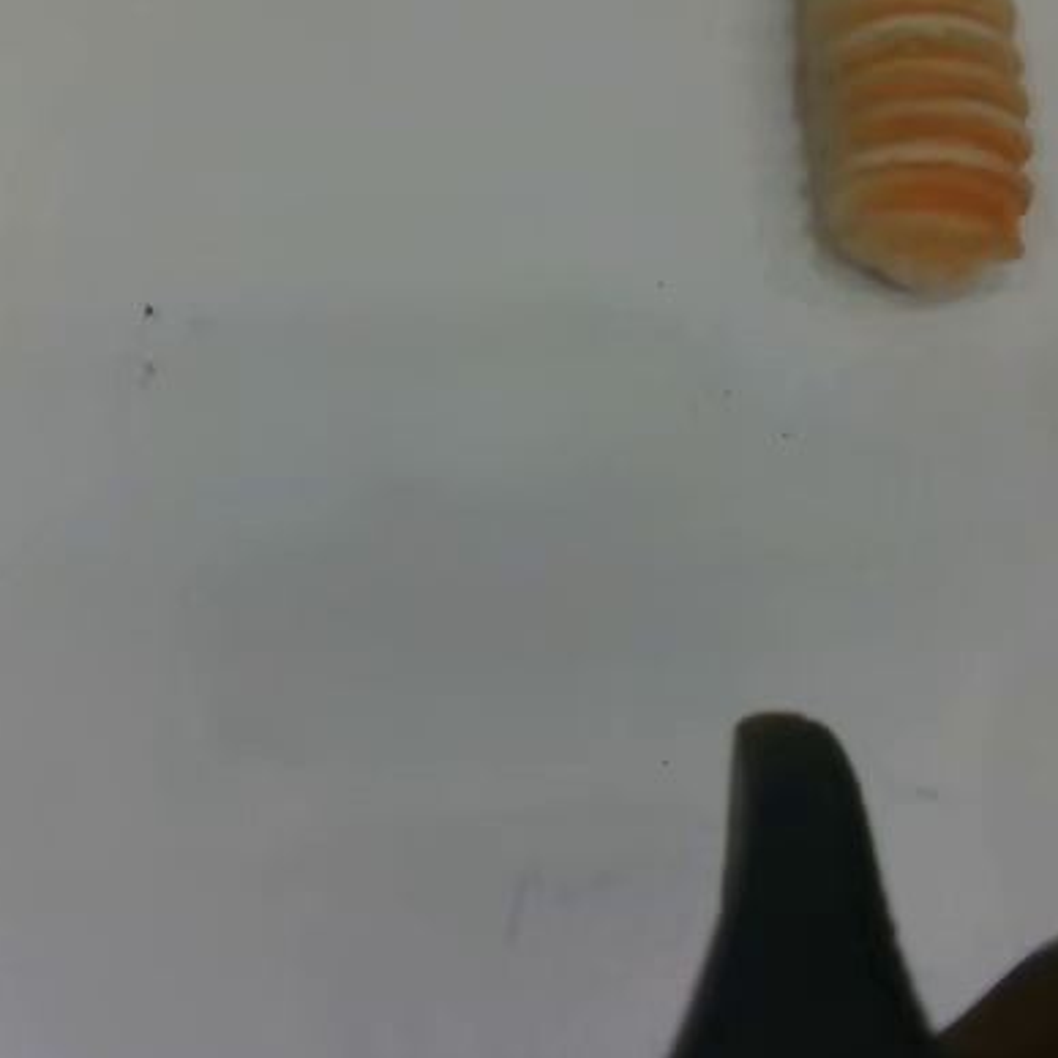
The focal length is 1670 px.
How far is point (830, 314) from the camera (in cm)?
49.9
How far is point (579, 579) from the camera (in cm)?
46.0
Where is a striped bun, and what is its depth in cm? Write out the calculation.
Position in the image: (912, 66)
Endpoints: (800, 92), (1022, 66)
Span in the image = sqrt((1022 - 800)**2 + (92 - 66)**2) = 224 px
Physical span ~ 6.6 cm
Distance from the camera = focal length * physical span / span in the image = 1670 * 6.6 / 224 = 49.2 cm
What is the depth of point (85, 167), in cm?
52.5
